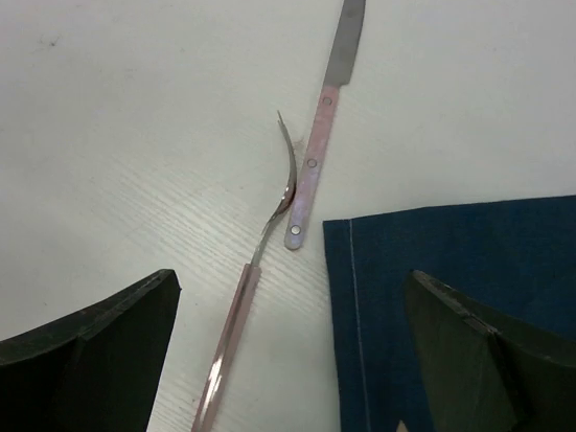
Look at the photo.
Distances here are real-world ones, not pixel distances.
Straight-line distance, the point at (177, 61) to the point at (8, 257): 17.0 centimeters.
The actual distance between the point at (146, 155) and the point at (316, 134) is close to 11.3 centimeters.
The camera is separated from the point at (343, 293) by 25.4 centimeters.
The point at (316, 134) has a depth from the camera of 27.6 centimeters.
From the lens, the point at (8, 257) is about 25.5 centimeters away.
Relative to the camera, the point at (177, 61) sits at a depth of 29.0 centimeters.
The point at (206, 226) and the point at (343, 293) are 9.6 centimeters apart.
